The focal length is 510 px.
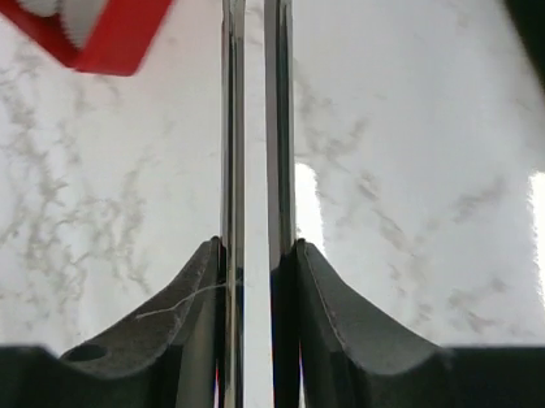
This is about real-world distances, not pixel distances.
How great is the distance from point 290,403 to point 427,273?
244 millimetres

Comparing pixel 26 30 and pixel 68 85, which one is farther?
pixel 68 85

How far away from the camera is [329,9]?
330 millimetres

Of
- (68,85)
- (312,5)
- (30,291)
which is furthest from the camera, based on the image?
(30,291)

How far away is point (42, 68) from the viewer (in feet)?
1.417

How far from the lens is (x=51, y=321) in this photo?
1.559ft

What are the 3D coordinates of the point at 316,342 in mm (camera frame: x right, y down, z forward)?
(8, 25, 95)

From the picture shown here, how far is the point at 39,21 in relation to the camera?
0.382 m

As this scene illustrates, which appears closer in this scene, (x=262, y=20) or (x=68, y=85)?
(x=262, y=20)

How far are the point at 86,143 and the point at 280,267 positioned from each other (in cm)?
35.1

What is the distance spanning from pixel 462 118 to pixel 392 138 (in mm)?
44

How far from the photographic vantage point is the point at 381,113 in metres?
0.329

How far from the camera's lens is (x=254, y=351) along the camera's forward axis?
39.5 cm

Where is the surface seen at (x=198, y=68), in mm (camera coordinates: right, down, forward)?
(-55, -101, 374)

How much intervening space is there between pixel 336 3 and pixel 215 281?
26.5 cm

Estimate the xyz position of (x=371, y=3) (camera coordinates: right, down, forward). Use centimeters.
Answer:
(6.3, -12.8, 31.9)

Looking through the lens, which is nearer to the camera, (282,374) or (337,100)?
(282,374)

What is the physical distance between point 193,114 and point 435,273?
0.675 ft

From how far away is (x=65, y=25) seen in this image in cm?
37.9

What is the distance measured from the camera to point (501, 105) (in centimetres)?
30.1

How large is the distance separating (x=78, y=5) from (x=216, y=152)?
154 mm

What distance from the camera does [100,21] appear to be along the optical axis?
0.325m

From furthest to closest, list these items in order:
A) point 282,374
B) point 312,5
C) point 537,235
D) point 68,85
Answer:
point 68,85 > point 312,5 > point 537,235 > point 282,374
